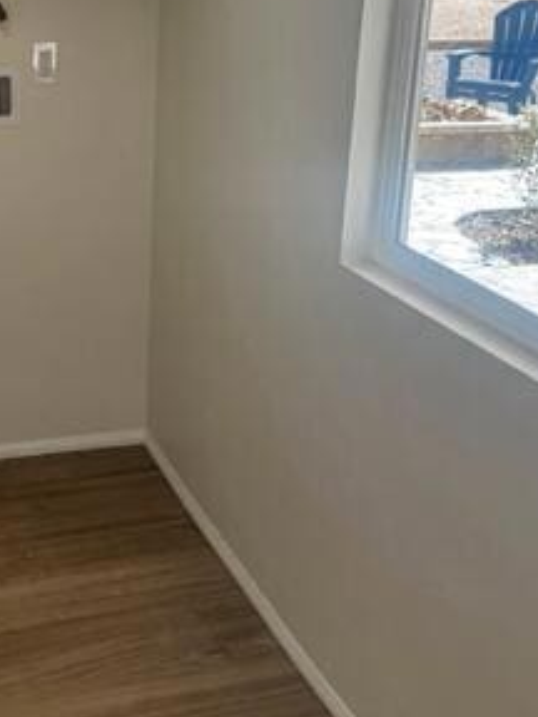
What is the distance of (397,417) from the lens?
206cm

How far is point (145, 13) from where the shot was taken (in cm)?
292

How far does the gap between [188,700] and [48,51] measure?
1655mm

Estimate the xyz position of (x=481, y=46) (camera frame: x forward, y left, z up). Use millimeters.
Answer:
(1821, -358, 524)

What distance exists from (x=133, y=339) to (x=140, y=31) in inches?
36.4

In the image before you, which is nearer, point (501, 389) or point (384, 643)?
point (501, 389)

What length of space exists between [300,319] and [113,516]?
96 centimetres

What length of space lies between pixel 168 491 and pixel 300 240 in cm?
111

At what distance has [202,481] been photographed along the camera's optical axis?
2999mm

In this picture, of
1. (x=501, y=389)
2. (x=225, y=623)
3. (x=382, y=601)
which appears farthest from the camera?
(x=225, y=623)

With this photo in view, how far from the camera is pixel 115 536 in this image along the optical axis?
115 inches

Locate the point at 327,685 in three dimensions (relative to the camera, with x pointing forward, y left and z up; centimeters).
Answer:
(243, -11, -67)

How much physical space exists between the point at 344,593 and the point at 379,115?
3.17ft

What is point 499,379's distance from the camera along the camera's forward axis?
178 centimetres

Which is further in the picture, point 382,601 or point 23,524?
point 23,524

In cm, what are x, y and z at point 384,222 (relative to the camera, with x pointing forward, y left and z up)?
(214, -22, 27)

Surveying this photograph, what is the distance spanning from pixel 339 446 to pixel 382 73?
75 centimetres

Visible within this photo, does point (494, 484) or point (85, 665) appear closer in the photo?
point (494, 484)

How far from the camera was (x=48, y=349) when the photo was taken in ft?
10.4

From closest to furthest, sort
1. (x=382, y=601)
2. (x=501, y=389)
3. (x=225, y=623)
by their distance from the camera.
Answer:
(x=501, y=389)
(x=382, y=601)
(x=225, y=623)

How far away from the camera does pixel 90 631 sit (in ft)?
8.40

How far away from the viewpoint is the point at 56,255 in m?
3.07

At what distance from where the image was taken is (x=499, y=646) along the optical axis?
1.87 m
